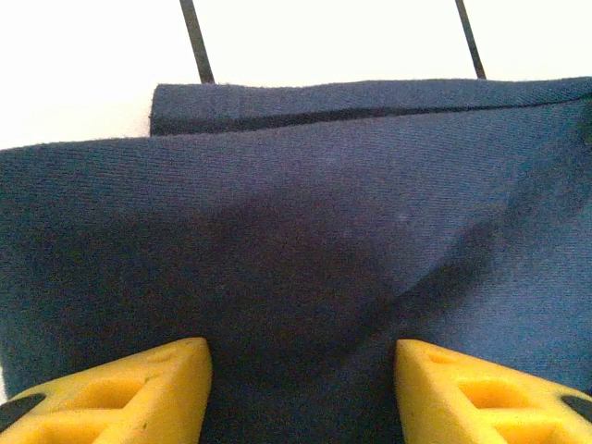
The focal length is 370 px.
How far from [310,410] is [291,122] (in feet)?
0.251

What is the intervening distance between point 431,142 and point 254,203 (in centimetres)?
5.4

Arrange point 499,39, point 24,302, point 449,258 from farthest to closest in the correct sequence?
point 499,39, point 449,258, point 24,302

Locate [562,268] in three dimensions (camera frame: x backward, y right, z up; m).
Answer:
(-0.111, 0.082, -0.014)

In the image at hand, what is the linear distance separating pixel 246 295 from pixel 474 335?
0.065 metres

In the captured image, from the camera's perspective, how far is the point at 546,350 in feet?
0.355

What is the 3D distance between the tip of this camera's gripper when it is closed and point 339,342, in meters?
0.011

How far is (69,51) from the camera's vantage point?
3.82 inches

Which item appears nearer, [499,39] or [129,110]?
[129,110]

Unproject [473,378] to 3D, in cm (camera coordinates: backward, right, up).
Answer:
(-7.1, 3.5, -3.0)

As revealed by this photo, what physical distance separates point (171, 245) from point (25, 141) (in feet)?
0.155

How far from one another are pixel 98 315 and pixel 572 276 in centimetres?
13.4

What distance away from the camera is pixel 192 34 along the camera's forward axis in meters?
0.106

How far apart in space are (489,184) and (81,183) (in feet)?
0.364

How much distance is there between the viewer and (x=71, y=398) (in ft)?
0.208

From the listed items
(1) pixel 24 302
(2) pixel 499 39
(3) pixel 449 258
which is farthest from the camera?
(2) pixel 499 39

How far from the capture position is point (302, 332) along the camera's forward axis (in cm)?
9.4

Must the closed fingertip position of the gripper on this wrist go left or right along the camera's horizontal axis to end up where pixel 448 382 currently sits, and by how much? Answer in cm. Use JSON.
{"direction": "right", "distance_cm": 2.8}

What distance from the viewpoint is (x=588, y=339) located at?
4.38 inches

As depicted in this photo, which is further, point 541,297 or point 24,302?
point 541,297

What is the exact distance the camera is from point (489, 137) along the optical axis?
110mm

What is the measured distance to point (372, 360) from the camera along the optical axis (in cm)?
9.7

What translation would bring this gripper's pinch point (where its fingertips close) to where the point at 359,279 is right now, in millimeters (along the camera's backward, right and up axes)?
(-4, 16, 19)

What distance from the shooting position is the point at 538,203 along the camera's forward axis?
0.114 metres

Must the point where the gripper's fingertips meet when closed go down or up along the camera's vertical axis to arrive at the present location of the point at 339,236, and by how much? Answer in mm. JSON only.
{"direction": "up", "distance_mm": 31}

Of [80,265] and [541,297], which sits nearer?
[80,265]

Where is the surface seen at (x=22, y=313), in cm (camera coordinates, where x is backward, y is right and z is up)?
(-8.2, -6.1, -2.0)
